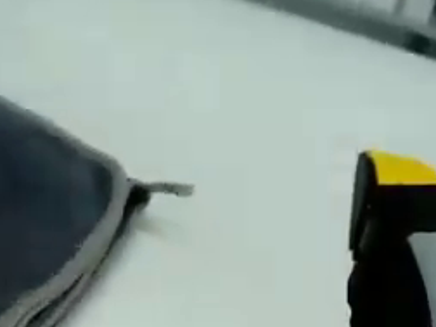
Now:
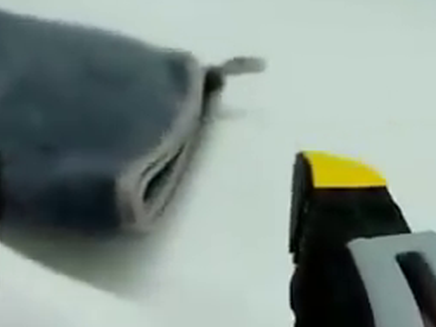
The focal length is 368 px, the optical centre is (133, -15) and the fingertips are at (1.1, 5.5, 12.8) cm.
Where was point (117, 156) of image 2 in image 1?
[8, 283]
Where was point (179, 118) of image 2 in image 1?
[87, 241]
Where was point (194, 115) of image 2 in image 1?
[107, 235]
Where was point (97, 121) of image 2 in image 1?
[2, 234]
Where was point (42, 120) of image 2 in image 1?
out of view
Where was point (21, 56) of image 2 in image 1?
out of view
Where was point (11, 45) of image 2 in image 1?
out of view
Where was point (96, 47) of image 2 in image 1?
[27, 139]
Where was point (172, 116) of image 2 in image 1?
[79, 240]
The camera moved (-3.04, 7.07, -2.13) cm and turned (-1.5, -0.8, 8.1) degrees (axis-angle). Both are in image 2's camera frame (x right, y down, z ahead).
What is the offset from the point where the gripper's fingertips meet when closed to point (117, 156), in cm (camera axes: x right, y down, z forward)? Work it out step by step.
Same point in image 1: (8, 283)
Lens distortion: too large to triangulate
Depth ~ 15.3 cm
Right of the camera ~ -0.7 cm
Down from the camera ~ 7.7 cm
From the fingertips = (right, down, depth) - fingertips = (-0.7, 7.7, 15.3) - (1.1, 5.5, 12.8) = (-1.8, 2.2, 2.5) cm
Would the fingertips close on that exact spot? no
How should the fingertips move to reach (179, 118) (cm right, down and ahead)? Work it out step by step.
Same point in image 1: (87, 241)
Lens distortion: too large to triangulate
Depth ~ 19.8 cm
Right of the camera ~ 2.6 cm
Down from the camera ~ 7.5 cm
From the fingertips = (right, down, depth) - fingertips = (2.6, 7.5, 19.8) - (1.1, 5.5, 12.8) = (1.5, 2.0, 7.0) cm
Would the fingertips close on that exact spot? no
